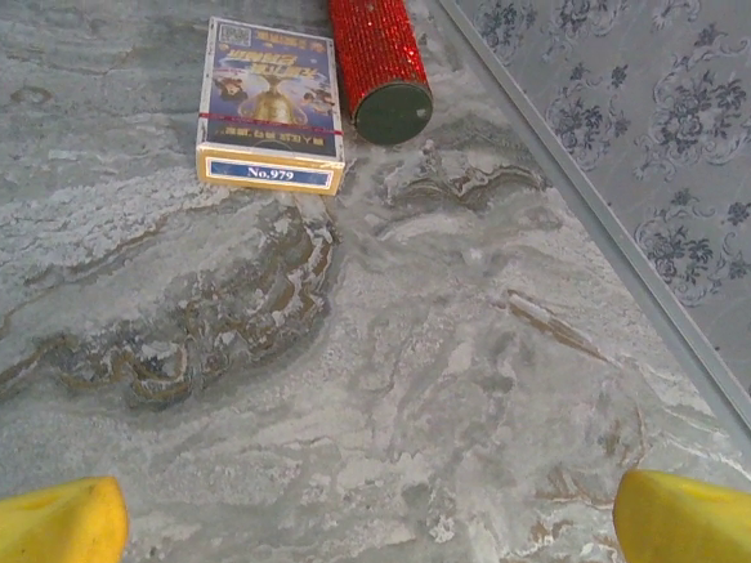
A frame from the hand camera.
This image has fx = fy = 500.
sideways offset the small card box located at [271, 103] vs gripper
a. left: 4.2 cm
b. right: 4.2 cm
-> a. left: 4.2 cm
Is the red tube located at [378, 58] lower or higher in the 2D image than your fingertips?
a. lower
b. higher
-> b. higher
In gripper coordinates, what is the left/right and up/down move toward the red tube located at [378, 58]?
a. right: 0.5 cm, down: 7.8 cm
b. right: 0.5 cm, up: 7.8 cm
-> b. right: 0.5 cm, up: 7.8 cm
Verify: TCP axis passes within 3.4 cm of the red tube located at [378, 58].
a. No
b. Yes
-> a. No
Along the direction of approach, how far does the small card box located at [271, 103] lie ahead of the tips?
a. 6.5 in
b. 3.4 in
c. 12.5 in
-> a. 6.5 in
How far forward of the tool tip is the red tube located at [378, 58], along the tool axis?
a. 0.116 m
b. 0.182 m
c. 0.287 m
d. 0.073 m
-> b. 0.182 m
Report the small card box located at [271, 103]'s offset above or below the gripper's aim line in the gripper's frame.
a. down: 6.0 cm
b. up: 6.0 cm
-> b. up: 6.0 cm
